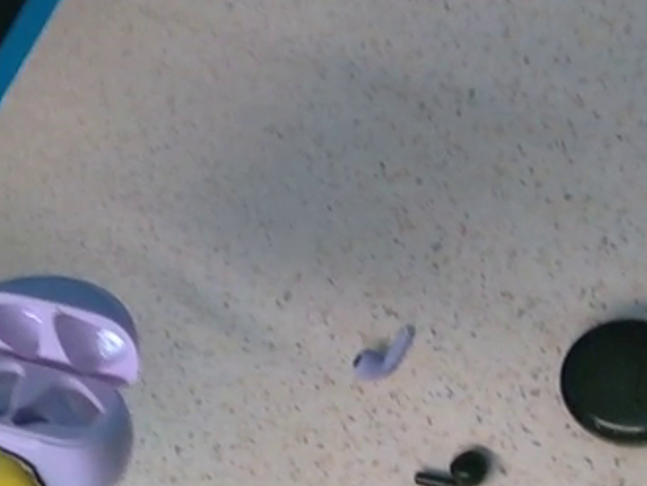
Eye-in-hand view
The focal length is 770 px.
the surface at (x=204, y=140) vs the surface at (x=638, y=151) closest: The surface at (x=638, y=151)
the surface at (x=442, y=112) vs the surface at (x=547, y=432) closest: The surface at (x=547, y=432)
the surface at (x=610, y=122) vs the surface at (x=73, y=114) closest: The surface at (x=610, y=122)
